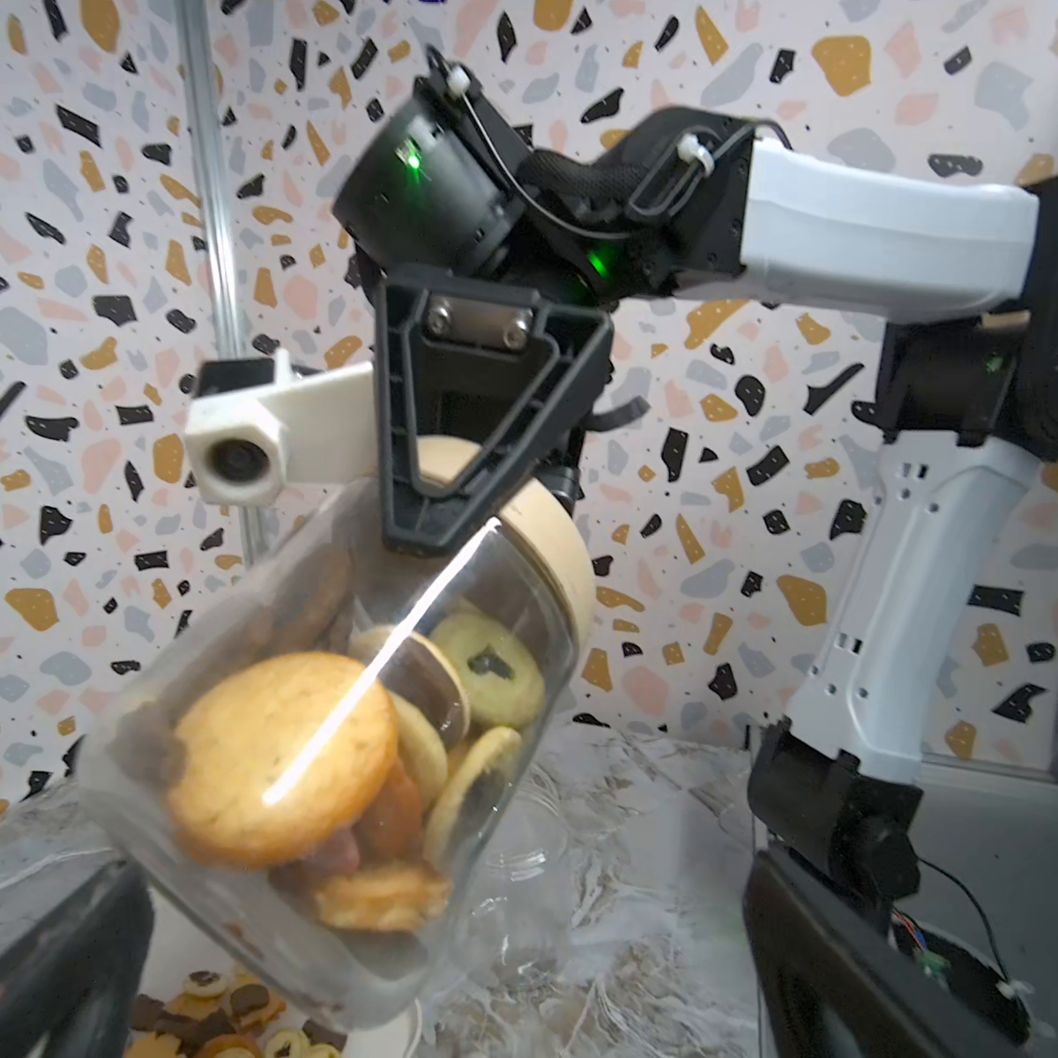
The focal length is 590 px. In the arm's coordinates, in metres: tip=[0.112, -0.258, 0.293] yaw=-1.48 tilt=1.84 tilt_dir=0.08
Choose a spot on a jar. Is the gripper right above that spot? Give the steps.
Jar: pixel (303, 765)
Going straight down, the gripper lands: below the picture
Offset right in the picture ≈ -0.024 m
Offset up in the picture ≈ 0.006 m
Picture right, in the arm's axes = (cos(yaw), sin(yaw)) = (cos(-1.48), sin(-1.48)) = (0.091, -0.996)
Picture up, in the arm's axes = (-sin(yaw), cos(yaw)) = (0.996, 0.091)
Move = offset right · picture right + offset up · picture up = -0.024 · (0.091, -0.996) + 0.006 · (0.996, 0.091) = (0.004, 0.024) m
Goal = tip + move = (0.112, -0.258) + (0.004, 0.024) = (0.116, -0.234) m
Distance to move = √(0.004² + 0.024²) = 0.024 m
Lined up (within 0.02 m)? 0.024 ≥ 0.02, so no
